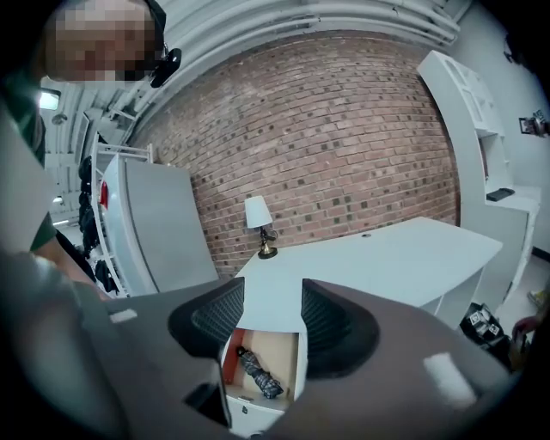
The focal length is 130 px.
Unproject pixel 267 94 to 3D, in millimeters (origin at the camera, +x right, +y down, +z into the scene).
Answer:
(-32, -841, 721)

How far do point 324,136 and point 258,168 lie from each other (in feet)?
1.52

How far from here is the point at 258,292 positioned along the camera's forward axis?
460 mm

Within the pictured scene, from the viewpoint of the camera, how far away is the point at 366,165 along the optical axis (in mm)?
666

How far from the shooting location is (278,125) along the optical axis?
748mm

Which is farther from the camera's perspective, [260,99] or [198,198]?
[198,198]

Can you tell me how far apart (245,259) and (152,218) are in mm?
676

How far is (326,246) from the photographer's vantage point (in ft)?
2.31

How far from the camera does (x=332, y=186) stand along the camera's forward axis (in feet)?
2.42

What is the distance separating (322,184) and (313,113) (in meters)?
0.47

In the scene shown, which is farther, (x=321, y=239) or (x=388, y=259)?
(x=321, y=239)

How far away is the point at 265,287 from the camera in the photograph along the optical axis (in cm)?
48.3

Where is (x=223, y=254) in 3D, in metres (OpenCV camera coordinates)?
(-0.395, 0.325, 1.004)

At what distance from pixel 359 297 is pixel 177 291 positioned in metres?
0.11

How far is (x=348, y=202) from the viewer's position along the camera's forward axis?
0.73 m

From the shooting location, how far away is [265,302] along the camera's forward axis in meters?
0.40

